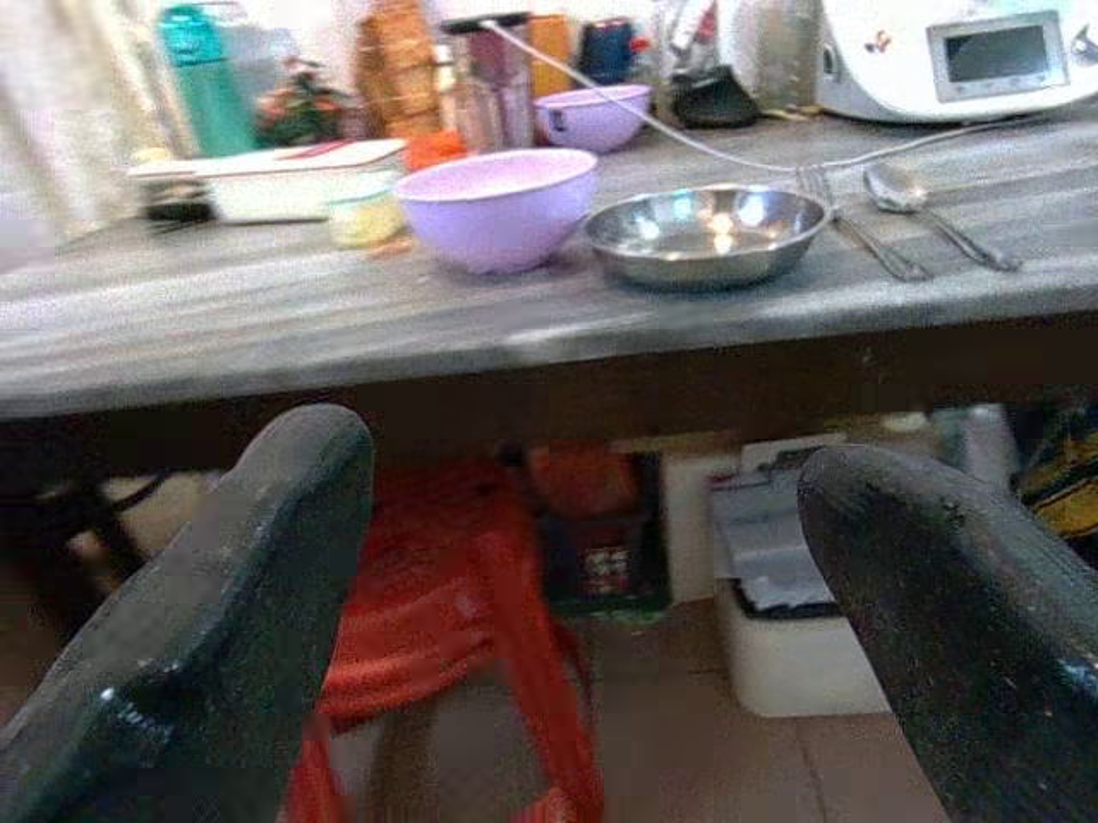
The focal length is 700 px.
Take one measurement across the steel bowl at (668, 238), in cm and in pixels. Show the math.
True size ≈ 14.2 cm
Opposite edges: (585, 238), (815, 238)
Size in pixels = 815 - 585 = 230 px
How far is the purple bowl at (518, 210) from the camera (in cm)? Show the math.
True size ≈ 12.3 cm
Opposite edges: (410, 226), (592, 200)
Size in pixels = sqrt((592 - 410)^2 + (226 - 200)^2) = 184 px
Distance from the camera = focal length * true size / size in pixels = 700 * 12.3 / 184 = 46.8 cm
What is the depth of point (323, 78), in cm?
86.7
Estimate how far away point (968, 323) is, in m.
0.380
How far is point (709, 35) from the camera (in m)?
0.869
